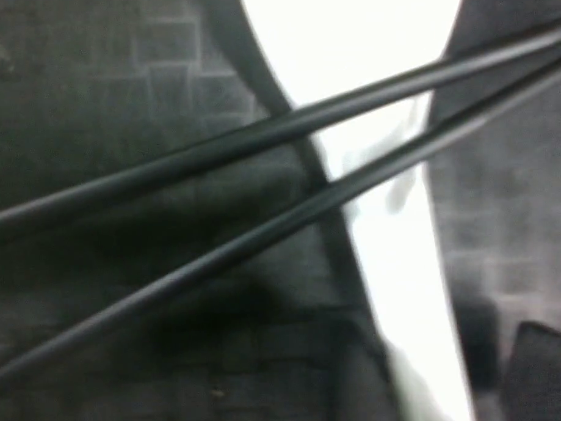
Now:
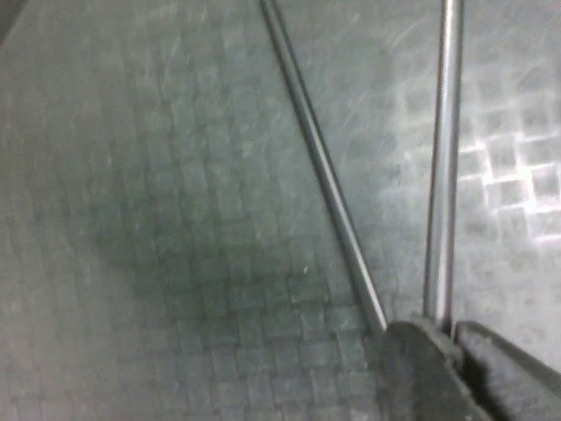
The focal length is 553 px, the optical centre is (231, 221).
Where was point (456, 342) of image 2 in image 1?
on the gripper
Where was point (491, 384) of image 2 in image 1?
on the gripper
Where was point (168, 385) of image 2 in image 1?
out of view
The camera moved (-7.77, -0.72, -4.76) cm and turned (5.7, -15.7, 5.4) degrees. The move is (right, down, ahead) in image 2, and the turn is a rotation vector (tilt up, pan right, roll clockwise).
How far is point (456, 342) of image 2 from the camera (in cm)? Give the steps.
Match in image 1: it moves with the camera, so can't triangulate
Depth by eye ~ 10.5 cm
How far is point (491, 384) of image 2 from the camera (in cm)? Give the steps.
Match in image 1: it moves with the camera, so can't triangulate
Depth by eye ~ 9.1 cm
